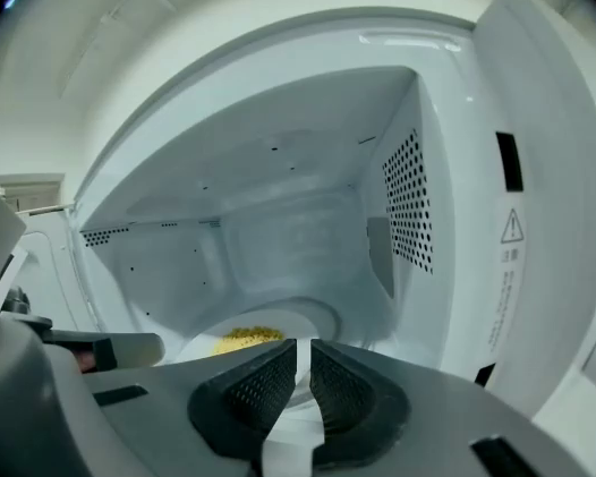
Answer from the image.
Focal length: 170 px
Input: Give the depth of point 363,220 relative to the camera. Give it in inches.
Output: 10.1 in
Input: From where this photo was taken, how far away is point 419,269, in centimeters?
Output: 7.5 cm
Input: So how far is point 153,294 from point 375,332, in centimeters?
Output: 29.3 cm
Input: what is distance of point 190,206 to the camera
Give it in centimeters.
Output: 23.0 cm
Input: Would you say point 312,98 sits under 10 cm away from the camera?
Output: yes
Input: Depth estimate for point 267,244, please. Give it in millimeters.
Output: 347 mm
